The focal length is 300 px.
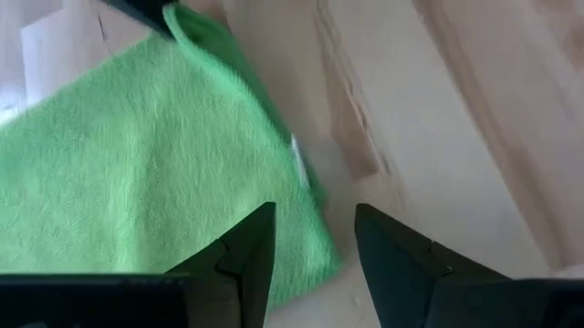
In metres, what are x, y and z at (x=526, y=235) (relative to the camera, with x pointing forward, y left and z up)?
(0.108, -0.086, -0.026)

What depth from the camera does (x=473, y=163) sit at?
11.5cm

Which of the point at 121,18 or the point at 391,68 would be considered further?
the point at 121,18

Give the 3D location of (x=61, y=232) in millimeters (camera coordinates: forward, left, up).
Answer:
(149, 119, -34)

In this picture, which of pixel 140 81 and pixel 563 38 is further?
pixel 140 81

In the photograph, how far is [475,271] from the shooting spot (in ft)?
0.201

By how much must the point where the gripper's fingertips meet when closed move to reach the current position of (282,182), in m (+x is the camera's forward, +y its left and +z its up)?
(0.017, 0.015, 0.012)

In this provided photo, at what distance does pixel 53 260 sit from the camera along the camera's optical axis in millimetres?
148

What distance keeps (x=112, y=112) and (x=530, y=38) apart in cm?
19.0

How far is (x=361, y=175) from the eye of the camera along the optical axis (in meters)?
0.124

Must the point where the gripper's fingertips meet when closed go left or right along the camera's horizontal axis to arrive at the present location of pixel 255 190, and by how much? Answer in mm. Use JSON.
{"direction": "left", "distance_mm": 27}

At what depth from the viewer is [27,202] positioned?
155 mm

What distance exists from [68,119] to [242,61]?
0.333ft

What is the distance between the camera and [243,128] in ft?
0.440

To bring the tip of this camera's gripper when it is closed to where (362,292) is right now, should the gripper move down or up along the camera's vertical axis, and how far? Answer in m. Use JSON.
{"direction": "down", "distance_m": 0.032}

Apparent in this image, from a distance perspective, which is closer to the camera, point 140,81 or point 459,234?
point 459,234

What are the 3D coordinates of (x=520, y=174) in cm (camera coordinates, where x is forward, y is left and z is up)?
(11.2, -8.6, -0.3)

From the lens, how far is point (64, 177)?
0.154m

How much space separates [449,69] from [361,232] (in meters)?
0.079

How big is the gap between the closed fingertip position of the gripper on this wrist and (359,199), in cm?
2.2

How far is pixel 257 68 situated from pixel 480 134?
0.328 feet

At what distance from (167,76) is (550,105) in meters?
0.166

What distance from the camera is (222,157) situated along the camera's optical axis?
13.3 centimetres

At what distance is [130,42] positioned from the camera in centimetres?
15.5

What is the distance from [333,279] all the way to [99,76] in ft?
0.506
